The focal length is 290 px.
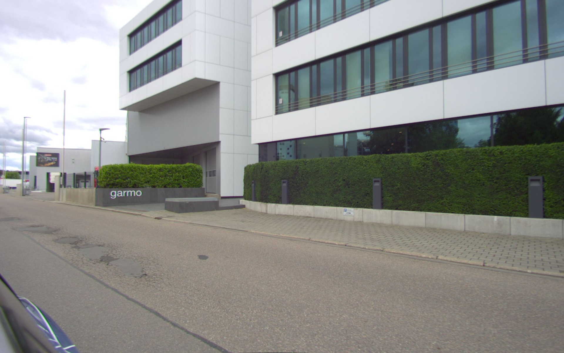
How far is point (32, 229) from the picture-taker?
9.81m

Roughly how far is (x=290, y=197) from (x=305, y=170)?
1282mm

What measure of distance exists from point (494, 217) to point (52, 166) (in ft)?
267

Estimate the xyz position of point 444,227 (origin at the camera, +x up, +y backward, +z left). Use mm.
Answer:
(-1450, -8355, -4769)

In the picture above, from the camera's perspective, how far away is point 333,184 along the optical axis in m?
10.9

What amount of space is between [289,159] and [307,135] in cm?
235

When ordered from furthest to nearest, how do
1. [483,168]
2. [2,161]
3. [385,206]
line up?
[2,161] → [385,206] → [483,168]

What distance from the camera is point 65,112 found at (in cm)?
2549

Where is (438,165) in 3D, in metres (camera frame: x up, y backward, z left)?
(0.28, -8.54, -4.68)

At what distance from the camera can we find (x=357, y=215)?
10105mm

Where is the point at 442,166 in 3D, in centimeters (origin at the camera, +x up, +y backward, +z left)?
(25, -848, -477)

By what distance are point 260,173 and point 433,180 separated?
7.31 metres

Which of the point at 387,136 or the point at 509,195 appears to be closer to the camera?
the point at 509,195

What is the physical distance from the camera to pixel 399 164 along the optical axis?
931 centimetres

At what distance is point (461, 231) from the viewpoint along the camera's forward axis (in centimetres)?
798

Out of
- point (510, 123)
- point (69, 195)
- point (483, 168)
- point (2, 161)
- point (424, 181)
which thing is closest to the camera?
point (483, 168)

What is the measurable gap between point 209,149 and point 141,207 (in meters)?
7.66

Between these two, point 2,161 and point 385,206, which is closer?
point 385,206

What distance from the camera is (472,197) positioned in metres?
7.98

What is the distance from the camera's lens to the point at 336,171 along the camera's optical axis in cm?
1077

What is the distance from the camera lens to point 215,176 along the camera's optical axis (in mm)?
26703

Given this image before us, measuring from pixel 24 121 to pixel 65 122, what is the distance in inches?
699

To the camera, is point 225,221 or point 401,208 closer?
point 401,208
